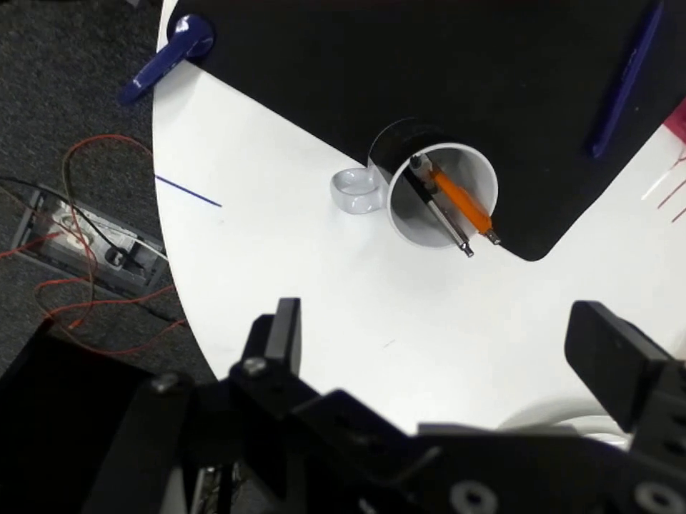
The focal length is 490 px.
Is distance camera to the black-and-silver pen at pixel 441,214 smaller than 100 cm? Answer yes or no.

yes

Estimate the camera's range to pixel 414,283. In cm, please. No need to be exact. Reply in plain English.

In this image, the depth of pixel 414,283 is roughly 54 cm.

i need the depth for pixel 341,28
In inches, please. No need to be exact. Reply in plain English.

The distance between the lens and pixel 341,28 is 16 in.

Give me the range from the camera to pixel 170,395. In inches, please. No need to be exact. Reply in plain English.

The range from the camera to pixel 170,395 is 4 in.

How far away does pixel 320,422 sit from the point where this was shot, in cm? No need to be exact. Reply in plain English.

From where the picture was taken, pixel 320,422 is about 9 cm away.

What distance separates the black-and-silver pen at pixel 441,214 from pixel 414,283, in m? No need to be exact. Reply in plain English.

The estimated distance from pixel 414,283 to the black-and-silver pen at pixel 441,214 is 0.15 m.

